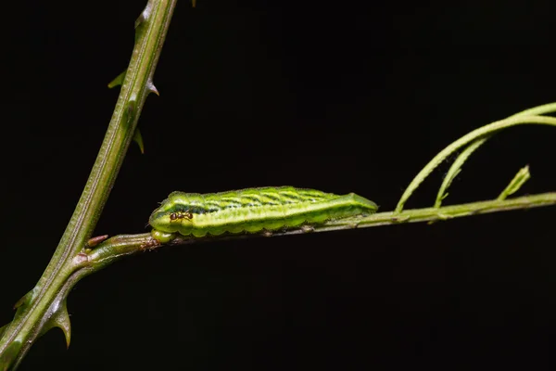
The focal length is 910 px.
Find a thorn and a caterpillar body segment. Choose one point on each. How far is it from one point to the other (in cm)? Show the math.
Thorn: pixel (59, 322), depth ≈ 6.3 cm
Caterpillar body segment: pixel (253, 211), depth ≈ 7.4 cm
Difference in the image plane ≈ 1.5 cm
Depth difference = 7.4 - 6.3 = 1.1 cm
Straight-line distance = √(difference in the image plane² + depth difference²) = √(1.5² + 1.1²) = 1.9 cm
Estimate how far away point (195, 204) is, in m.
0.073
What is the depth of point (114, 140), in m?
0.062
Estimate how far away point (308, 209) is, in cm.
7.5
